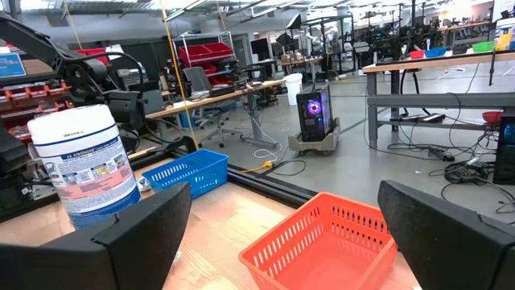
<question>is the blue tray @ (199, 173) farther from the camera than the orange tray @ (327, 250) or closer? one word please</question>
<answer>farther</answer>
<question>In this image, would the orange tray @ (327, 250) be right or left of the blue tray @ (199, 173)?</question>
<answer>right</answer>
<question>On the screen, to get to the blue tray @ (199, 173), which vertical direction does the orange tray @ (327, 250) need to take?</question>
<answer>up</answer>
